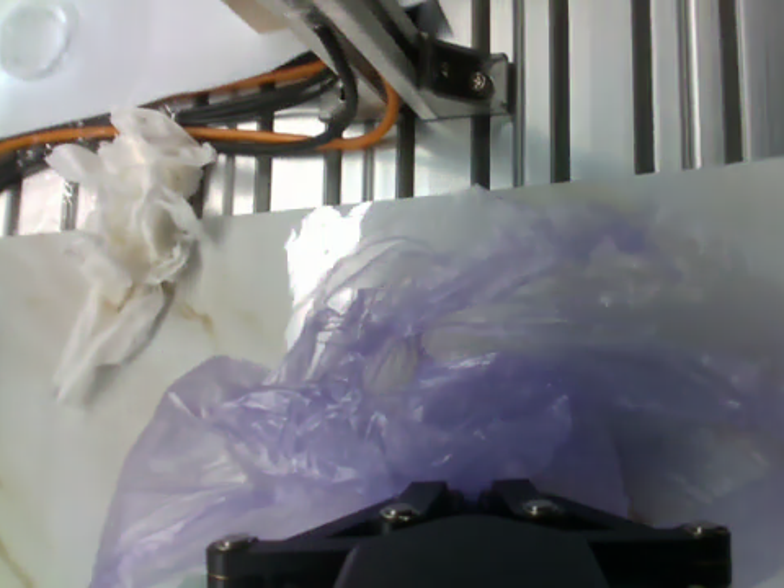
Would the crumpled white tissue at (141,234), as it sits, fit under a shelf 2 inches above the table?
yes
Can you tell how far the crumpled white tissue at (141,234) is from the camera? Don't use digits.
fifteen inches
